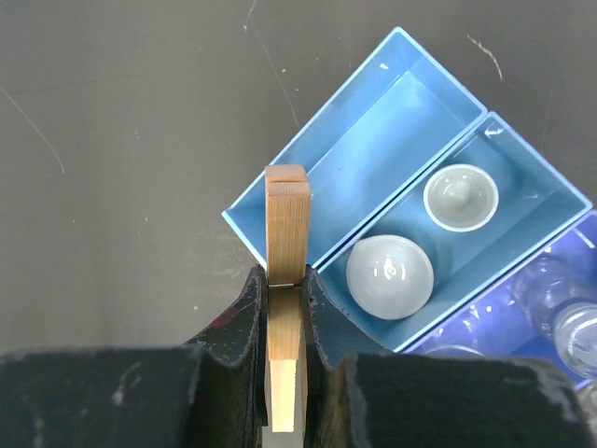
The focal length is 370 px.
**Question:** Give me the difference in range between the spot at (409, 318) and the point at (285, 220), the first being farther. Reply in plain English.
**Answer:** The spot at (409, 318) is farther by 6.3 inches.

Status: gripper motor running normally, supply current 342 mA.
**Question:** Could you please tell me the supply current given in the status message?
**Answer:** It is 342 mA.

**Question:** Judging from the image, how far is the point at (285, 220) from the blue compartment box at (307, 149)? Reply in plain English.
**Answer:** About 6.6 inches.

**Question:** What distance separates the spot at (244, 134) from the camera? Reply in plain English.
**Answer:** Maybe 13.1 inches.

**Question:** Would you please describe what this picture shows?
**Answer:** The picture shows a gripper holding a piece of light wood above a dark, scratched surface, with blue bins beside it, some containing white rounded objects and clear items.

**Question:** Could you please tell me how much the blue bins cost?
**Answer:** I'm sorry, but the price of the blue bins can't be told from the photo.

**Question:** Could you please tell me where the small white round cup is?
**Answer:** The small white round cup is in a light blue bin, next to another white rounded object.

**Question:** What's the depth of the blue compartment box at (307, 149) in this frame? Reply in plain English.
**Answer:** Approximately 10.7 inches.

